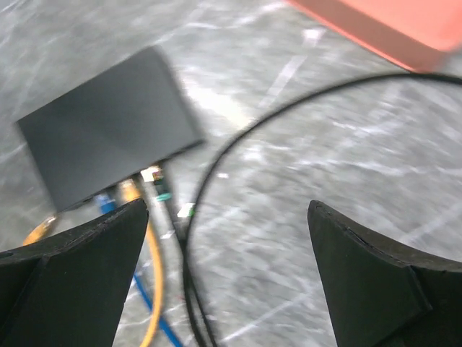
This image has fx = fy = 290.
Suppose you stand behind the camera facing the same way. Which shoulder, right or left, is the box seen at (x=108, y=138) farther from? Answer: right
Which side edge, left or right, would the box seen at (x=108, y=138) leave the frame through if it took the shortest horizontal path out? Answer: left
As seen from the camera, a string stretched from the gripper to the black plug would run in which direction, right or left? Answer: left
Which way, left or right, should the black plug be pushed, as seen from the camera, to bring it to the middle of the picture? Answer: right
